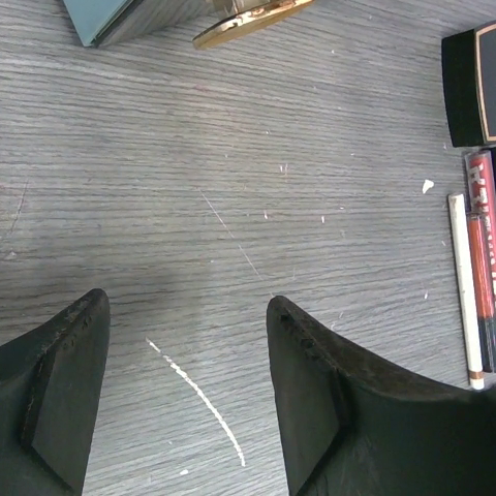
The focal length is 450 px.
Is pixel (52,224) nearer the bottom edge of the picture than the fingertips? no
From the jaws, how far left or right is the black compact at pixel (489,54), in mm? 163 millimeters right
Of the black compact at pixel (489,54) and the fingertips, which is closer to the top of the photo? the black compact at pixel (489,54)
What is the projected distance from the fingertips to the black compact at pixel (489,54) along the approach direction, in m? 0.153 meters
